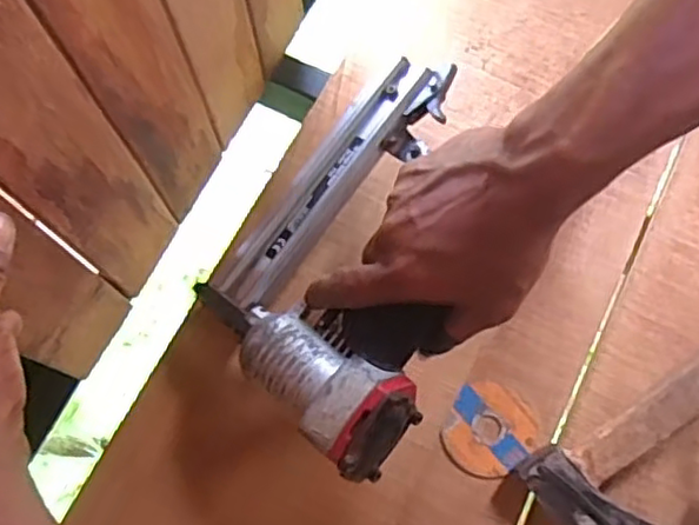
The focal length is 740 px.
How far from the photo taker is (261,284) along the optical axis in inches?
18.62

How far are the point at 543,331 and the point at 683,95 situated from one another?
9.28 inches

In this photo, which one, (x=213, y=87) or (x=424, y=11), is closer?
(x=213, y=87)

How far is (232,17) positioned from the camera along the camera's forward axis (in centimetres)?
48.5

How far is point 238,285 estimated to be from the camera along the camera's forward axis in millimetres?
480

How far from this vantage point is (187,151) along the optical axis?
51.6 centimetres

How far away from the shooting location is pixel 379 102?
490mm

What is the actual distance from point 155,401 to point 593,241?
32.8 cm

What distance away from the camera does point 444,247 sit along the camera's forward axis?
1.268 ft

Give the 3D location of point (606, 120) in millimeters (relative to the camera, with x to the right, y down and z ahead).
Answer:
(115, -64, 333)

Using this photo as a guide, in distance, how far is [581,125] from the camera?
1.125 feet

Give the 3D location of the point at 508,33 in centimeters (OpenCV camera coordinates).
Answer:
(12.3, -17.6, 57.1)

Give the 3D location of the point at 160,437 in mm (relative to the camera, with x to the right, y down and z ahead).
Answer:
(-123, 114, 484)

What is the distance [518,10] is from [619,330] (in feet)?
0.842

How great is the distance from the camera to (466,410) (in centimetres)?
50.3

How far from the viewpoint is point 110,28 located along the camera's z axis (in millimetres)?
367

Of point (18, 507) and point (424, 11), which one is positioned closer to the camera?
point (18, 507)

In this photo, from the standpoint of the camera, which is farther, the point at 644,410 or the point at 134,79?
the point at 644,410

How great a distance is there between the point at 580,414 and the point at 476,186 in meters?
0.210

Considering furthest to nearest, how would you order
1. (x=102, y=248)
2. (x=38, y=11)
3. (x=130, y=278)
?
1. (x=130, y=278)
2. (x=102, y=248)
3. (x=38, y=11)

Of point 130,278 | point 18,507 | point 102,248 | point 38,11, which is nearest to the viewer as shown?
point 18,507

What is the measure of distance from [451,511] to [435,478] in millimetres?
23

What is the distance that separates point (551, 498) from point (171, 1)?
37.5 cm
